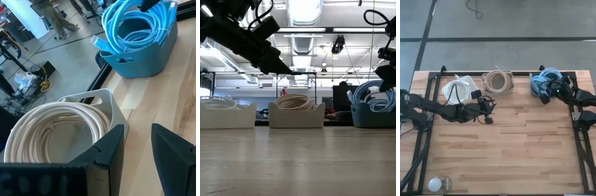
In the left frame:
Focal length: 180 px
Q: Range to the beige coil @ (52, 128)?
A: 32.6 cm
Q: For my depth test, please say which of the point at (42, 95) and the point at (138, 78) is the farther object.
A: the point at (42, 95)
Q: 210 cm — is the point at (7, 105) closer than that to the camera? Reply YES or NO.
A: NO
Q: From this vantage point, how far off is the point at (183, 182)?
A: 5.8 cm
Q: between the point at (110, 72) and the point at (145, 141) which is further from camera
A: the point at (110, 72)
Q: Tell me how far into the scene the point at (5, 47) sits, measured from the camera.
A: 303.5 cm
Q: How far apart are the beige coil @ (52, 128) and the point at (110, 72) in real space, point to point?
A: 24.2 cm
